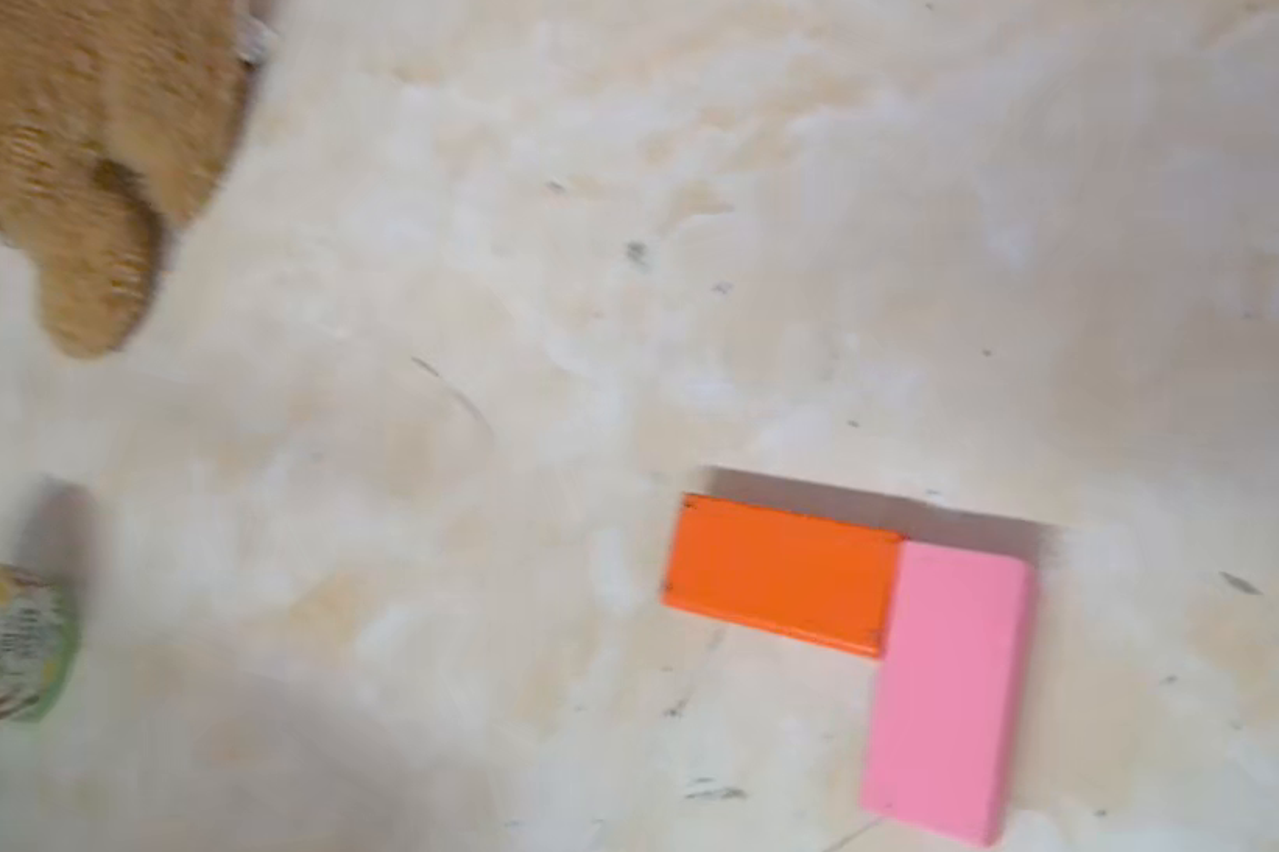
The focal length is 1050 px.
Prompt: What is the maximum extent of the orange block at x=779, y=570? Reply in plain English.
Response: It's about 0.057 metres long.

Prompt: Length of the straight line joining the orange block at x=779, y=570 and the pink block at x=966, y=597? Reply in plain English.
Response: It comes to 0.045 metres.

